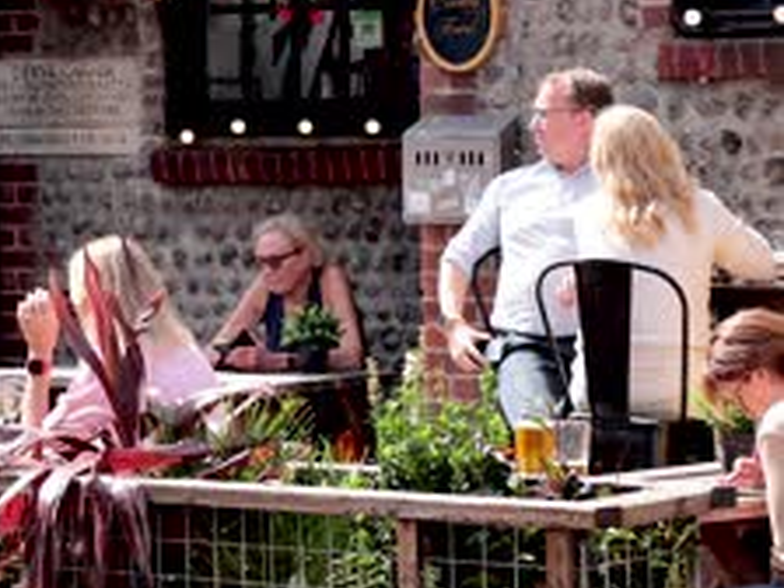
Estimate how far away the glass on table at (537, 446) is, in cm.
791.2
